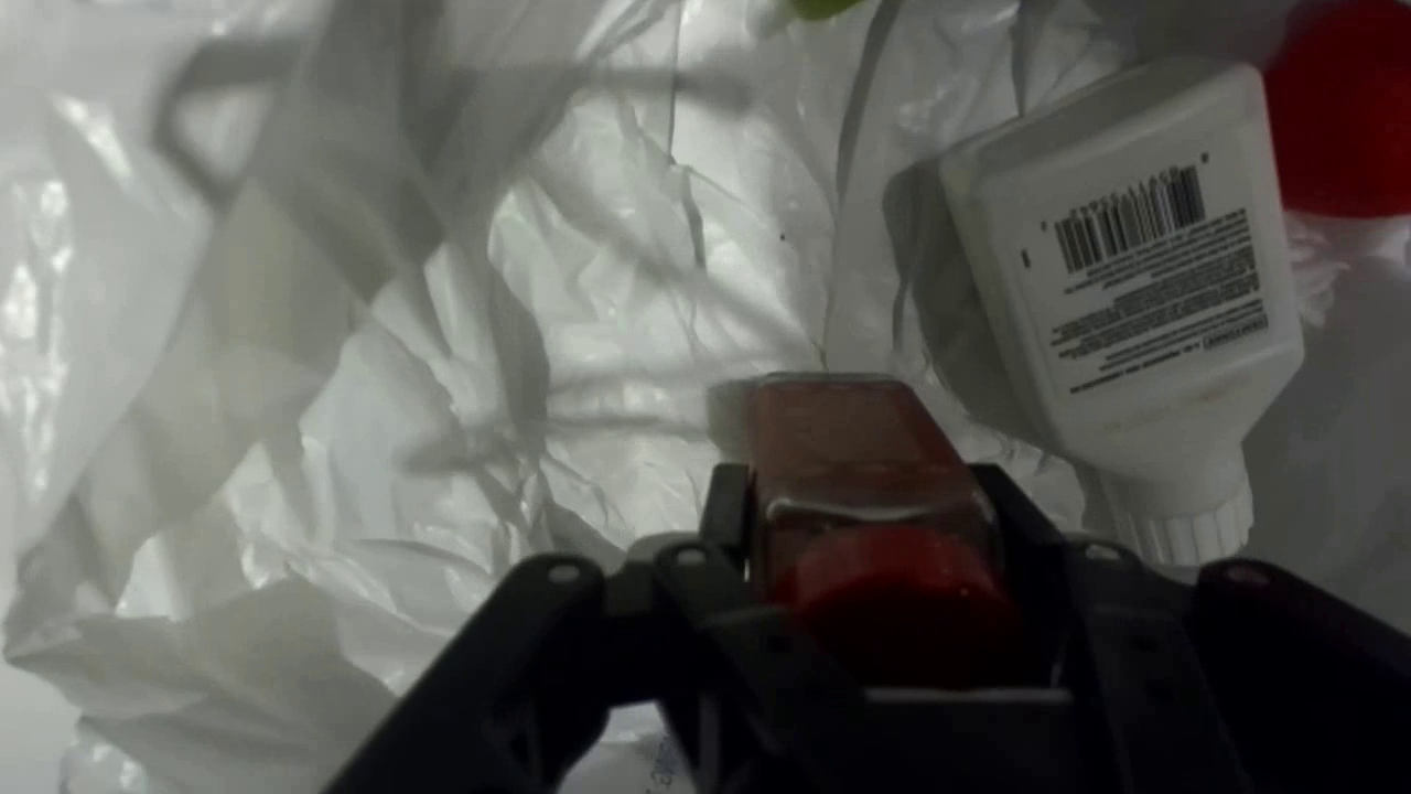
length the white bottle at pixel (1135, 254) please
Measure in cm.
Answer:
9.0 cm.
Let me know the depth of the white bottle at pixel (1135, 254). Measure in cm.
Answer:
16.3 cm.
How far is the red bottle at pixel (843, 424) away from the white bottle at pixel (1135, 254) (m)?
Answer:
0.068 m.
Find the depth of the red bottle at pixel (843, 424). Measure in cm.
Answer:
17.5 cm.
